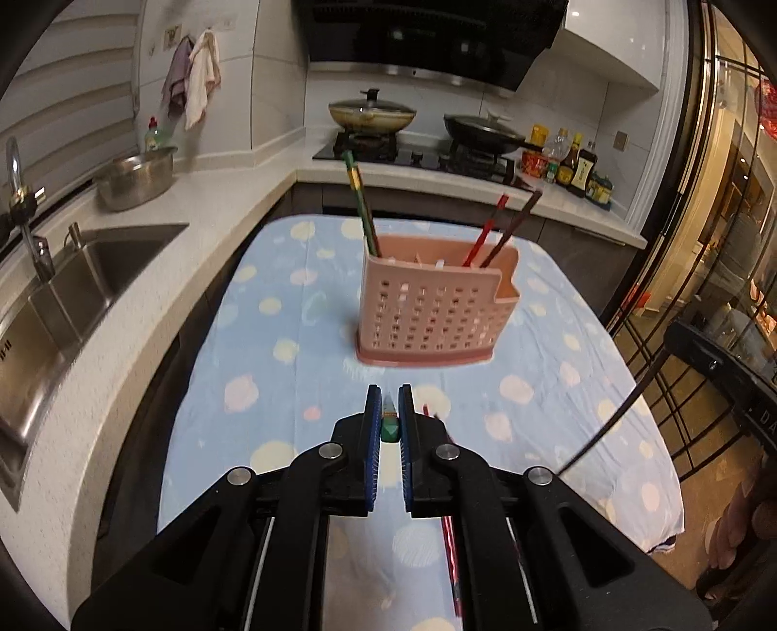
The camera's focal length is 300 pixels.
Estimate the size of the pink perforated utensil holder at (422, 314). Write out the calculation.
Actual span ≈ 15.7 cm
Opposite edges: (433, 366), (444, 239)
Span in the image = √((444 − 433)² + (366 − 239)²) = 127 px
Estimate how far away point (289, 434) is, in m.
0.278
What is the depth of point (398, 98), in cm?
106.0
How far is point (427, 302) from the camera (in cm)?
30.2
